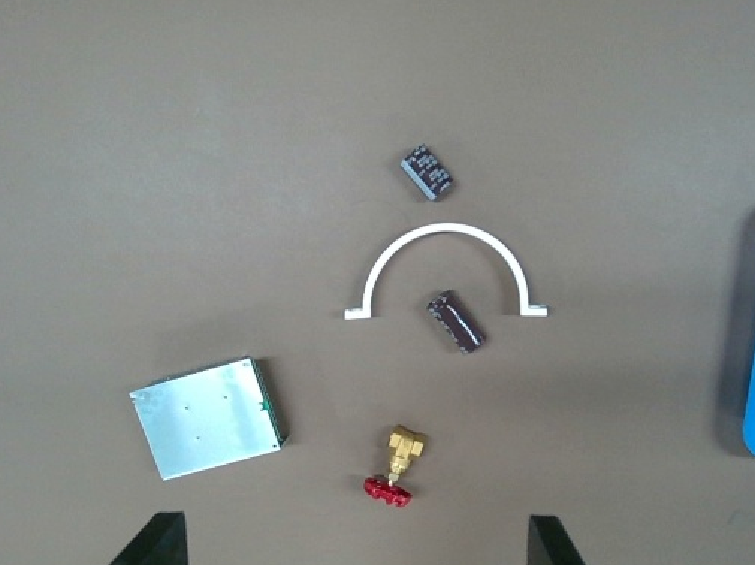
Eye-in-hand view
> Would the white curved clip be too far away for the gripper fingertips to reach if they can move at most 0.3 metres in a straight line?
yes
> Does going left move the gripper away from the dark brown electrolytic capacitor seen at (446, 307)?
yes
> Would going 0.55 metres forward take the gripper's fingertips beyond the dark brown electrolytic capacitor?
yes
